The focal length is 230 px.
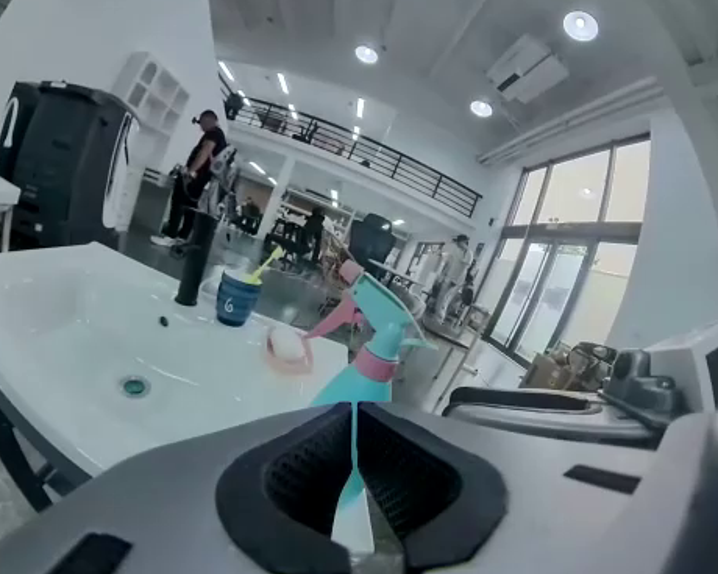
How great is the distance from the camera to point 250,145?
4902 millimetres

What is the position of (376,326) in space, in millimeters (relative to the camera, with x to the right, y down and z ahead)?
(13, 29, 167)

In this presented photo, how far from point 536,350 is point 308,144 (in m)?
6.340

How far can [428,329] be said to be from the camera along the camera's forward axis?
1592 mm

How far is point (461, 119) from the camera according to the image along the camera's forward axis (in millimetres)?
4738

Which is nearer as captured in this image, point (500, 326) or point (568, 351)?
point (568, 351)

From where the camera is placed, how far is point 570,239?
328.5 centimetres

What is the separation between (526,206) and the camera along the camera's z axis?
462.5 cm

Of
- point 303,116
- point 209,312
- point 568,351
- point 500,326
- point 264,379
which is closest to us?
point 264,379

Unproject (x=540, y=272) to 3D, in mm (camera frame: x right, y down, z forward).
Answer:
(3399, -278, 3800)

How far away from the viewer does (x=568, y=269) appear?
3.259 m

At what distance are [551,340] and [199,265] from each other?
4.432 meters

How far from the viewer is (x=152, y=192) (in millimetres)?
2111

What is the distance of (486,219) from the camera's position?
541.0 centimetres

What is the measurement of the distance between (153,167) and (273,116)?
4.199 meters

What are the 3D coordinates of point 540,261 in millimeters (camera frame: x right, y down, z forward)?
(3477, -492, 3879)

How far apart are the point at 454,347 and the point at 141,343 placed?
1605 millimetres

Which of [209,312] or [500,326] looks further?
[500,326]

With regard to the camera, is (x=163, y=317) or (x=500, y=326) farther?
(x=500, y=326)

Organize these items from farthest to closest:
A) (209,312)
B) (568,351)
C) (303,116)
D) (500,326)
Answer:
(303,116) → (500,326) → (568,351) → (209,312)

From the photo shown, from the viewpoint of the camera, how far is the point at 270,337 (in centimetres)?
39.2

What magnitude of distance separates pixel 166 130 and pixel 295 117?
4002 millimetres

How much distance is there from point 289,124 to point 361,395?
675.4cm
